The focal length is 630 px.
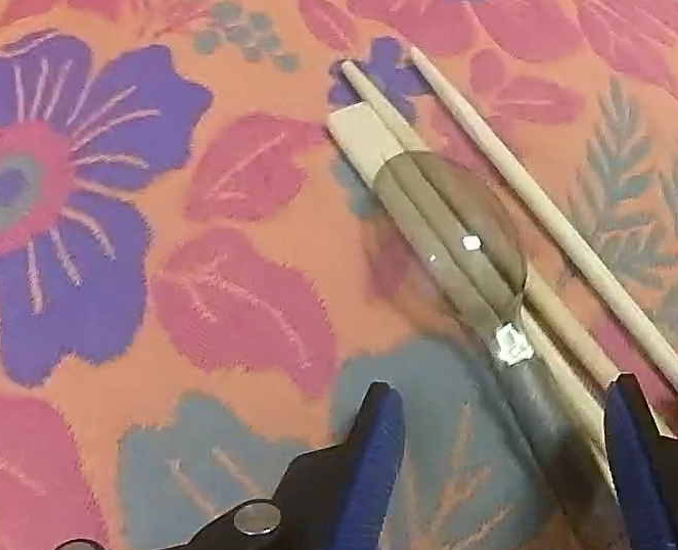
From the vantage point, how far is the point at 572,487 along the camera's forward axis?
4.85 inches

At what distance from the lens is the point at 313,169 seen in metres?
0.164

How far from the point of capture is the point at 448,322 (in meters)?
0.144

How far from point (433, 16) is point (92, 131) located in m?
0.118

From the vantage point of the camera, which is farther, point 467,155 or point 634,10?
point 634,10

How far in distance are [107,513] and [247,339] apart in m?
0.050

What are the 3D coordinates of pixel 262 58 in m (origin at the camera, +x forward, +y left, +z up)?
(0.184, 0.026, 0.065)

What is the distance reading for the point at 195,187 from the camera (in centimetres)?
15.9

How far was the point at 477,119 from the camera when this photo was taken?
17.2cm

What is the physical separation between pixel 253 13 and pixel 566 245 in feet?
0.411

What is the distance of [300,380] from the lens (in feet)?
0.446

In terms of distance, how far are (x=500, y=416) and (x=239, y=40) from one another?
13.6 centimetres

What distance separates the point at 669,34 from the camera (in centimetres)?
21.3

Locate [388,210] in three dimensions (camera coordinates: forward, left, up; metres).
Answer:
(0.156, -0.012, 0.016)

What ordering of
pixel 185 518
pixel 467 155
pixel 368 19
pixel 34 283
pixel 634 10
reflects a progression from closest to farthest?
1. pixel 185 518
2. pixel 34 283
3. pixel 467 155
4. pixel 368 19
5. pixel 634 10

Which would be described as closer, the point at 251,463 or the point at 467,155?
the point at 251,463

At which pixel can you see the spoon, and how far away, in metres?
(464, 232), 0.151 metres

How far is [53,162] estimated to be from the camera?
0.525 feet

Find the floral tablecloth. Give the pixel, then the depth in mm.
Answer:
[30,179], 157 mm
